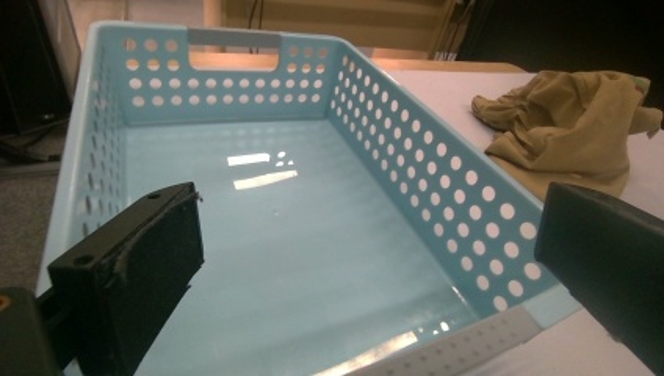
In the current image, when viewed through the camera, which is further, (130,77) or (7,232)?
(7,232)

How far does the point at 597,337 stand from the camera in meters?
0.221

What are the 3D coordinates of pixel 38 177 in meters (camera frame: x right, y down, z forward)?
(-0.970, -0.034, 1.112)

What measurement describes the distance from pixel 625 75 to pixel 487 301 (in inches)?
10.93

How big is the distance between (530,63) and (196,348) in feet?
5.000

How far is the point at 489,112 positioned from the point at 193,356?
415 mm

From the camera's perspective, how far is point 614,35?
1.022m

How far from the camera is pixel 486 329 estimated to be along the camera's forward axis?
113mm

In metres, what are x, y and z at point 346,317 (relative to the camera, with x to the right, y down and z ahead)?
(0.009, 0.077, 0.202)

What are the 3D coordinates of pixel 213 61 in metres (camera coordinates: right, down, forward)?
(-0.168, -0.180, 0.482)

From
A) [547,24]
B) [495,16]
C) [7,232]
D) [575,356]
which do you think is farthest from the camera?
[495,16]

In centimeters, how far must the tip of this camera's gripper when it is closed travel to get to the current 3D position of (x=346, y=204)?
16.3

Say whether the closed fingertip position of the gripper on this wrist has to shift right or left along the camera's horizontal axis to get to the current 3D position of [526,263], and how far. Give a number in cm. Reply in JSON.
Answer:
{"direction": "right", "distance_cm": 9.5}

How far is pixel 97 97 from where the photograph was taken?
0.644 ft

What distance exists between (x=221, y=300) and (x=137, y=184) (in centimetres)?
11.6

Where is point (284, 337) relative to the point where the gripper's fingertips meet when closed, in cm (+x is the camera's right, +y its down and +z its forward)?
(-3.6, 8.0, 7.5)

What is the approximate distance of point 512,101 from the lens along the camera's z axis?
448 millimetres

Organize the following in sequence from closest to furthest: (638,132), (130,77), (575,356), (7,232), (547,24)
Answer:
(575,356)
(130,77)
(638,132)
(7,232)
(547,24)

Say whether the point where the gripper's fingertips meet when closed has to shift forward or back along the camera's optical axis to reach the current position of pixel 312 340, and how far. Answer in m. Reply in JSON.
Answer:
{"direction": "forward", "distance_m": 0.076}

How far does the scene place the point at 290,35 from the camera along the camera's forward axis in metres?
0.311

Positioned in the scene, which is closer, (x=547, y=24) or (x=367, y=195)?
(x=367, y=195)

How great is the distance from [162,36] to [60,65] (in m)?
1.285

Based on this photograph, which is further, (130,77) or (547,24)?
(547,24)

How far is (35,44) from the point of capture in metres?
1.112

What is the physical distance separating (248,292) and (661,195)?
47.8 centimetres

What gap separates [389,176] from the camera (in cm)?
28.3

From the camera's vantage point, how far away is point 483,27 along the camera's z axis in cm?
154.9
